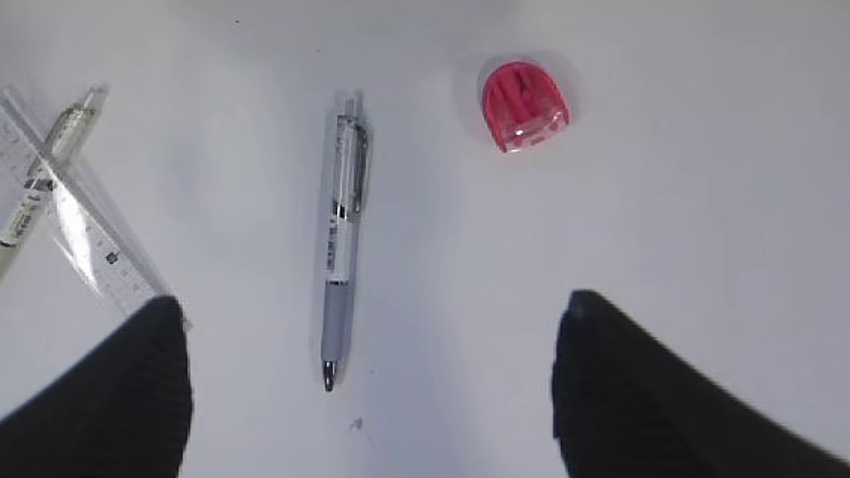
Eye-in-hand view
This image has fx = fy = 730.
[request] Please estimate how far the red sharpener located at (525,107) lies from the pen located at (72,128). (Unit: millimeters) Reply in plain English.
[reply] From the red sharpener located at (525,107) to the pen located at (72,128) it is 238 mm.
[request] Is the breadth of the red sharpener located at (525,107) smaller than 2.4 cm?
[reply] no
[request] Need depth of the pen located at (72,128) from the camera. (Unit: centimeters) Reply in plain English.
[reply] The camera sees the pen located at (72,128) at a depth of 39.5 cm.
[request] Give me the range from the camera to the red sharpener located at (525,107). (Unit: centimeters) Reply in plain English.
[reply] The red sharpener located at (525,107) has a depth from the camera of 35.2 cm.
